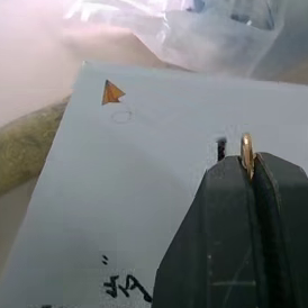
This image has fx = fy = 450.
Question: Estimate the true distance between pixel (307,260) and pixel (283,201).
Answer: 13 mm

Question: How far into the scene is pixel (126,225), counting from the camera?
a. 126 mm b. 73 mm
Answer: a

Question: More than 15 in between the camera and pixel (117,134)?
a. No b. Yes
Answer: a

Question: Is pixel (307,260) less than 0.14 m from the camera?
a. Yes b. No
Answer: a

